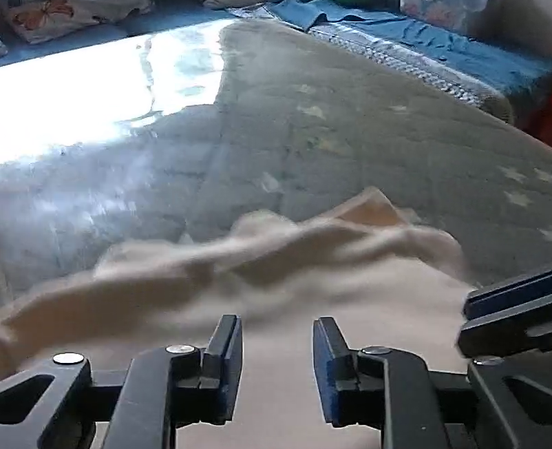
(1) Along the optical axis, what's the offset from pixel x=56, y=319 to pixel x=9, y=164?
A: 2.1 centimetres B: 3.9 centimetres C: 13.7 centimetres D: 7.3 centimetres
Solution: C: 13.7 centimetres
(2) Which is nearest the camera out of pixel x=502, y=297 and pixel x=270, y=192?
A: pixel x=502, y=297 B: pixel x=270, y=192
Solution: A: pixel x=502, y=297
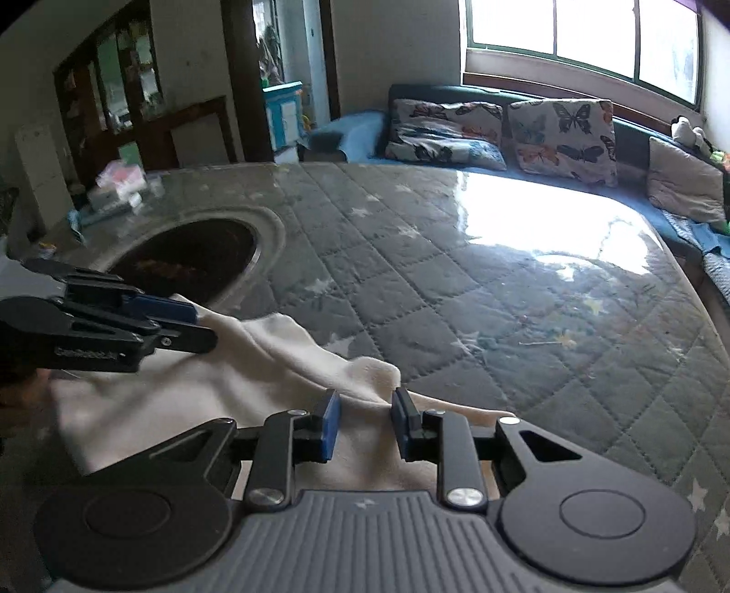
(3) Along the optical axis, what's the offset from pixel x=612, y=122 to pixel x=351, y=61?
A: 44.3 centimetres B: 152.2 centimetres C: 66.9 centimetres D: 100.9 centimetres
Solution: A: 44.3 centimetres
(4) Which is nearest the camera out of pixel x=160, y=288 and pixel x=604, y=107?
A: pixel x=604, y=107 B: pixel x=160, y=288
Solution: B: pixel x=160, y=288
